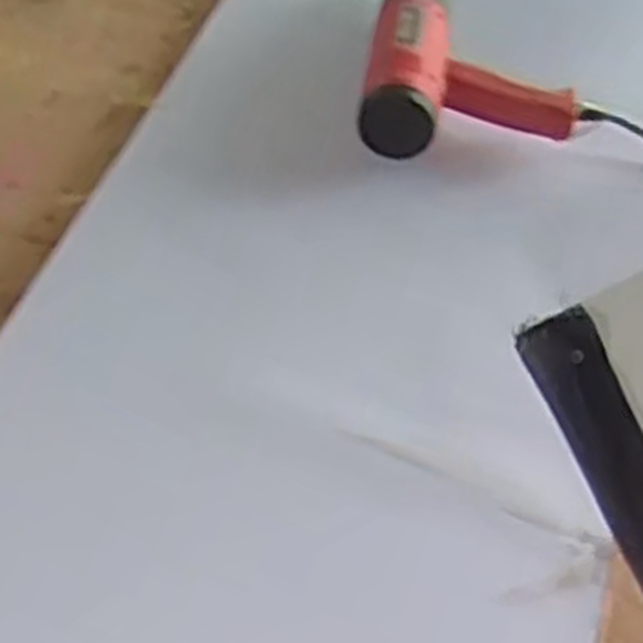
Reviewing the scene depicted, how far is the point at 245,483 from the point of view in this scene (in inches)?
27.32

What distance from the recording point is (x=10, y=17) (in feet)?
3.722

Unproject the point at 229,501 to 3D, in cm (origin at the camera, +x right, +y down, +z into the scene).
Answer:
(-6.2, 12.2, 68.8)

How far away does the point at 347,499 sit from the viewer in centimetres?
69.3

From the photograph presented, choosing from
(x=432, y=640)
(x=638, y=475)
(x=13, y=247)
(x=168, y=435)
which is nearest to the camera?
(x=638, y=475)

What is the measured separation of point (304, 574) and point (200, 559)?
7.0 cm

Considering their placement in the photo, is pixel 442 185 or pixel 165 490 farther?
pixel 442 185

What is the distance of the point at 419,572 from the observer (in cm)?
66.2

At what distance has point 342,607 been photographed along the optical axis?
2.131 ft

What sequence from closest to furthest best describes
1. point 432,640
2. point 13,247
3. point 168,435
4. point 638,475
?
point 638,475, point 432,640, point 168,435, point 13,247

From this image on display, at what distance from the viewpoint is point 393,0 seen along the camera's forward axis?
95.2 cm

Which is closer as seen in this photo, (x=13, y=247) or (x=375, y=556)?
(x=375, y=556)

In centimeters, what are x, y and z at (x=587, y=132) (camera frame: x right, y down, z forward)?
(23.7, -16.8, 92.0)

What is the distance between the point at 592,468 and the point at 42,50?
31.29 inches

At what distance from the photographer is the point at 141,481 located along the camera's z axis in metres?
0.696

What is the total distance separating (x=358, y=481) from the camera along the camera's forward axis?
702 millimetres

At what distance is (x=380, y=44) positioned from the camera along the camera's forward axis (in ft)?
3.018

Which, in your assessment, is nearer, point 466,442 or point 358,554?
point 358,554

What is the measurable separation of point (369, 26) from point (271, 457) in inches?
18.81

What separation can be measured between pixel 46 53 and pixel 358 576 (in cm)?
68.3

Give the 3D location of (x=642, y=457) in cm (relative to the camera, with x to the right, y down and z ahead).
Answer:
(16.4, 7.0, 51.5)

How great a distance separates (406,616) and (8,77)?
710 millimetres

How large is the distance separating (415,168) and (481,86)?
93 mm
